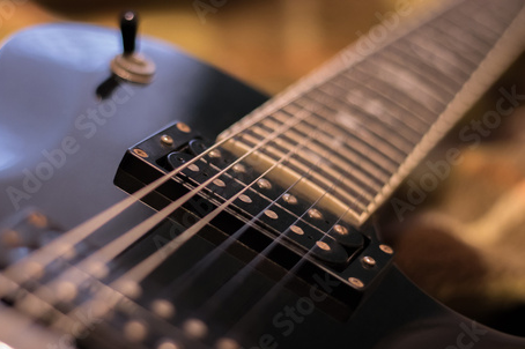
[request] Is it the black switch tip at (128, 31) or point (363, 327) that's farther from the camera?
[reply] The black switch tip at (128, 31) is the more distant one.
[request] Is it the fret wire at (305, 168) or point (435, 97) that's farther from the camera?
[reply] Point (435, 97) is the more distant one.
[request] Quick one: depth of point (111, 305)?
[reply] 25.3 centimetres, roughly.
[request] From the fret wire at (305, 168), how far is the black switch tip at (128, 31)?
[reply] approx 8.9 centimetres
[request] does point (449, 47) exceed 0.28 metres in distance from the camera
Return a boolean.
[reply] True
